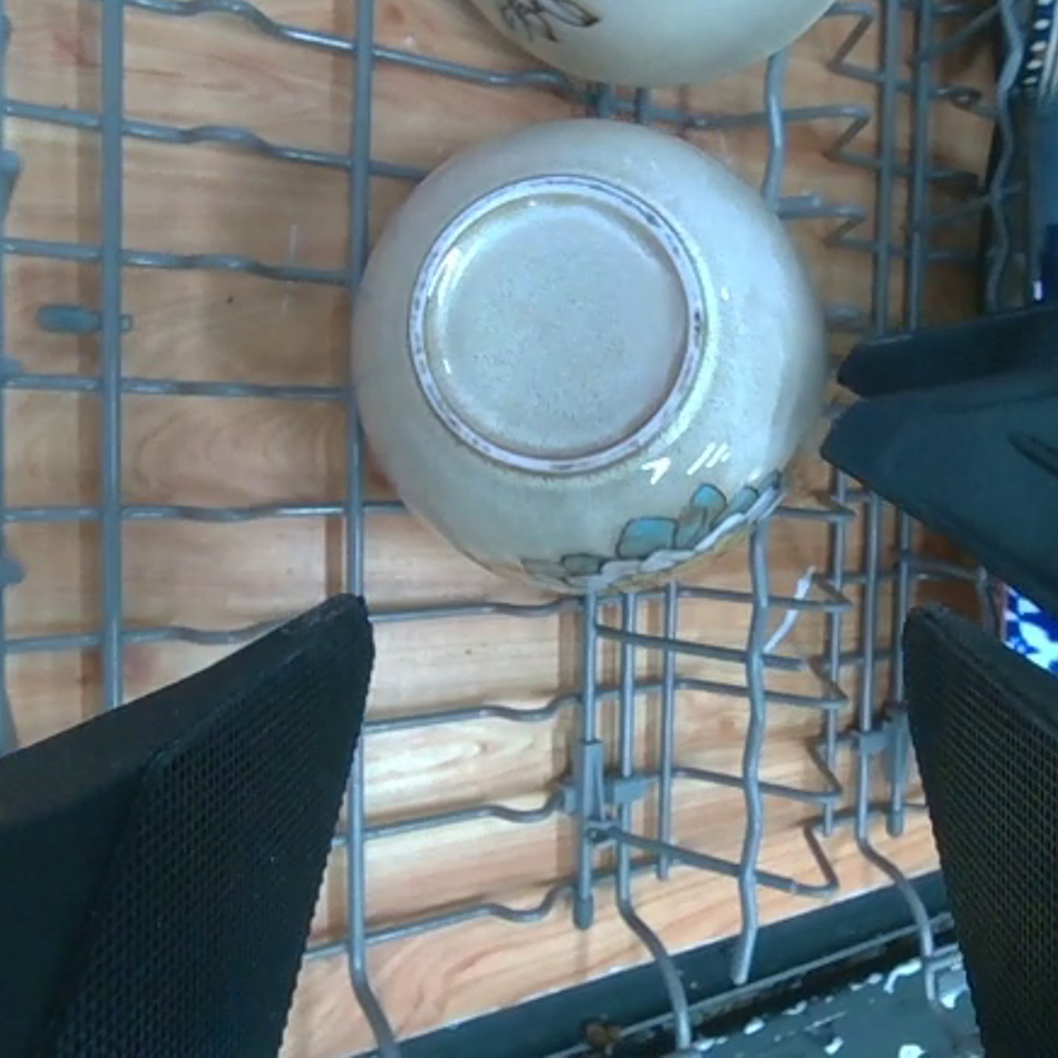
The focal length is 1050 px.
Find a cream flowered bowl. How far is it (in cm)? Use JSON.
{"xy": [584, 306], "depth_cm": 20.6}
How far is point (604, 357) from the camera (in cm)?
20.6
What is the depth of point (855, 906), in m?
0.387
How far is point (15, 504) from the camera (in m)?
0.232
